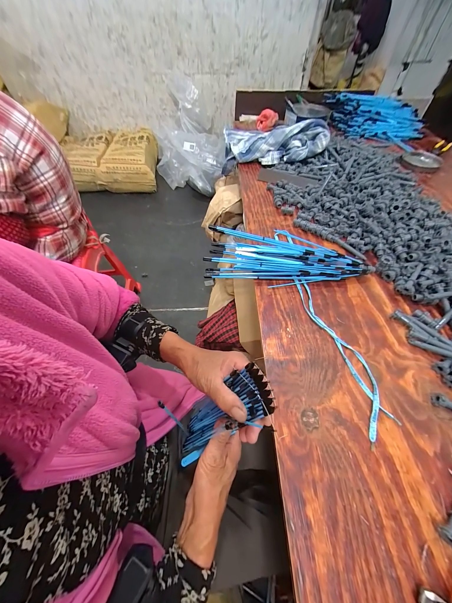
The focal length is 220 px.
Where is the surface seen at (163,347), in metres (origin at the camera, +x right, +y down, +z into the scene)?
(-0.096, 0.071, 0.332)

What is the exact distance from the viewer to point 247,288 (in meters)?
0.69

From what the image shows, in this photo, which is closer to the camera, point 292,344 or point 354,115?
point 292,344

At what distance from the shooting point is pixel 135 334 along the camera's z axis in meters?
0.35

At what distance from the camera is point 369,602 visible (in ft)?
0.76

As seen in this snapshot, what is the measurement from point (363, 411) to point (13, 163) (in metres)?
1.03

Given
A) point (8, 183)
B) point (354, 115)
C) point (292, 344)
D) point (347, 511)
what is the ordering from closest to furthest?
point (347, 511) < point (292, 344) < point (8, 183) < point (354, 115)

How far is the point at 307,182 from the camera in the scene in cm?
70.0

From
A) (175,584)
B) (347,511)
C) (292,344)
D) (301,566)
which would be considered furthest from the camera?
(292,344)

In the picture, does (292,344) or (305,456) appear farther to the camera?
(292,344)

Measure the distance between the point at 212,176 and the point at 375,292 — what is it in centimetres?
216.0

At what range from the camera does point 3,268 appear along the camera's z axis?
7.06 inches

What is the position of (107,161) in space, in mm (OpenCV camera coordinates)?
(-1246, -1465, 2256)

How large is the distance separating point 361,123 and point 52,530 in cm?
158.0

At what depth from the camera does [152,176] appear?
2.27 m

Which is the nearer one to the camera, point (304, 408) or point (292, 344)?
point (304, 408)

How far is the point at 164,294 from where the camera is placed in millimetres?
1526

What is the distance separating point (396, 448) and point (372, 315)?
23.1 centimetres

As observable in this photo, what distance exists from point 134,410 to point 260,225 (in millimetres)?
540

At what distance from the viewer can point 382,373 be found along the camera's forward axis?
370 mm

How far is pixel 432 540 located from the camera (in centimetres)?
25.8

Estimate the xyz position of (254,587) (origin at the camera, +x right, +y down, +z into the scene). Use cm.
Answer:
(9.6, 97.4, 73.3)

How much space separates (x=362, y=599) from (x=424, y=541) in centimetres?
10.0
